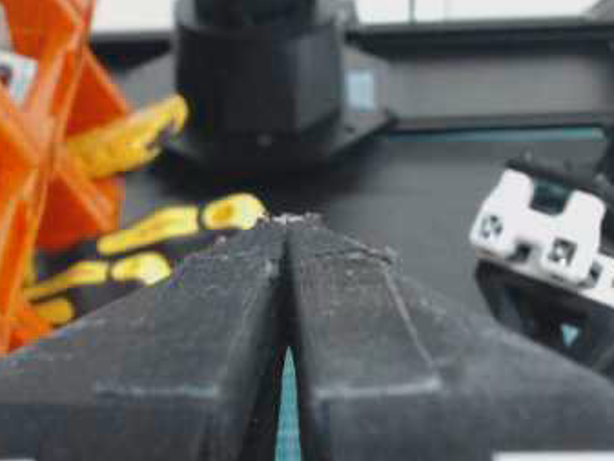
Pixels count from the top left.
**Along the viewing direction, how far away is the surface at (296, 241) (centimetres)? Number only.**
11.1

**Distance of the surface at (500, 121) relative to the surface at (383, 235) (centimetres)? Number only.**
16.3

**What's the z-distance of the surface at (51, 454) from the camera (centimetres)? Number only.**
5.6

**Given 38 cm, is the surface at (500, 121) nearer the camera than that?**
no

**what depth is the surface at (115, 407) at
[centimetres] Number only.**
5.9

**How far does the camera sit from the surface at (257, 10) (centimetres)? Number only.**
72.3

